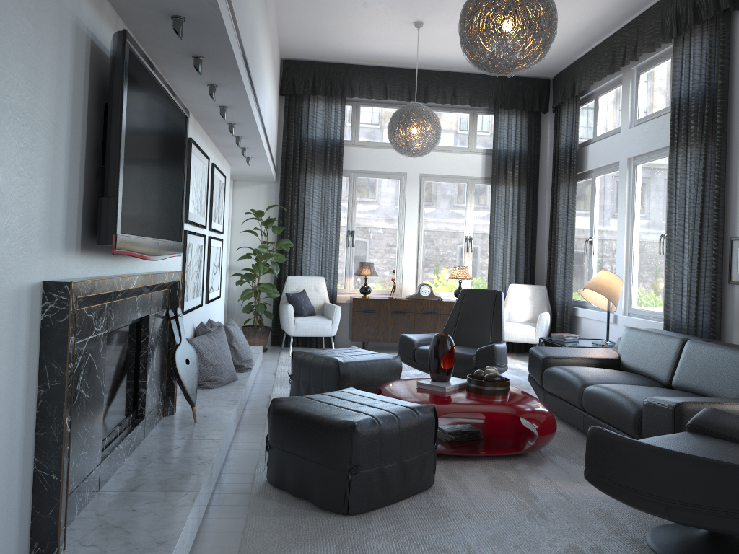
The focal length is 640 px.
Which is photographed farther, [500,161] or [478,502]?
[500,161]

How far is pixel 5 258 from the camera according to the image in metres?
1.55

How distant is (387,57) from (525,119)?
71.8 inches

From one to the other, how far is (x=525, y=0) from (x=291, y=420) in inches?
89.0

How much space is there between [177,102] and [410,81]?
194 inches

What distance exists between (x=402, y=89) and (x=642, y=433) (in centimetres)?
520

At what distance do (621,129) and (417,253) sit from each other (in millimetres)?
2641

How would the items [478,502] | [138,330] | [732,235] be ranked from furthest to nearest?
1. [732,235]
2. [138,330]
3. [478,502]

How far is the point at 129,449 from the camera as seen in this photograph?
2679 mm

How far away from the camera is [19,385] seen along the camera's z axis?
1662 mm

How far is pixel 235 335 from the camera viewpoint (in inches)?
187

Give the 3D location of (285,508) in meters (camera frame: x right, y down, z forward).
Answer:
(-0.34, 1.04, 2.58)

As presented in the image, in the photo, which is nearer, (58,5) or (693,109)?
(58,5)

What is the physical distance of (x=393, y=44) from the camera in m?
6.72

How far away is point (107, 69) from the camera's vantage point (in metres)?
2.27

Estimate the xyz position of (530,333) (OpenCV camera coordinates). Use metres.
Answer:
(1.72, 0.88, 6.85)

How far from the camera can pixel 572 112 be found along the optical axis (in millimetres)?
7062

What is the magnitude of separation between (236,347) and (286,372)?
3.12 feet

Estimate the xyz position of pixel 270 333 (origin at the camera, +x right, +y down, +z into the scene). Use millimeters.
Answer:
(-1149, 953, 7402)

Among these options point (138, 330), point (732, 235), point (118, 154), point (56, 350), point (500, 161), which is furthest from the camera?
point (500, 161)

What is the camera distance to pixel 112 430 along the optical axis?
257cm

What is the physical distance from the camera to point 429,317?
23.3 ft

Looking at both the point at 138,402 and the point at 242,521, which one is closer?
the point at 242,521
